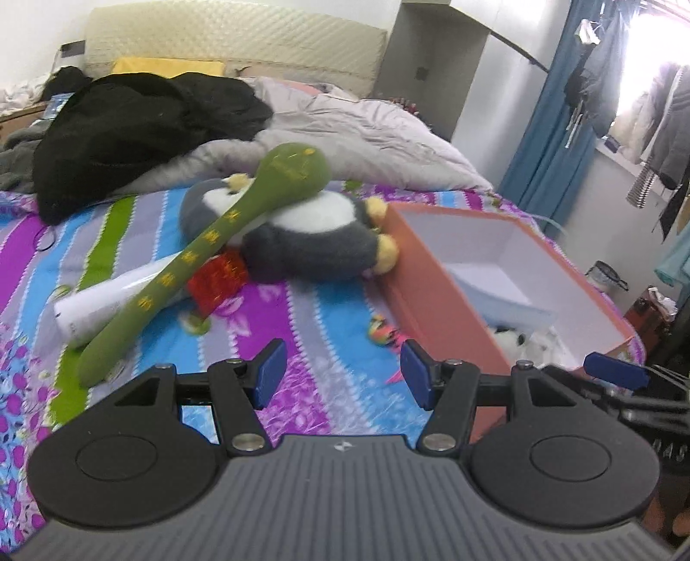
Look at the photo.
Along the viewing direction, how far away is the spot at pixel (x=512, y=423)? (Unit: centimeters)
6 cm
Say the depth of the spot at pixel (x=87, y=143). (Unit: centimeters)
39 cm
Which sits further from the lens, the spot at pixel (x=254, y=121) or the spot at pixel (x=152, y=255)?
The spot at pixel (x=254, y=121)
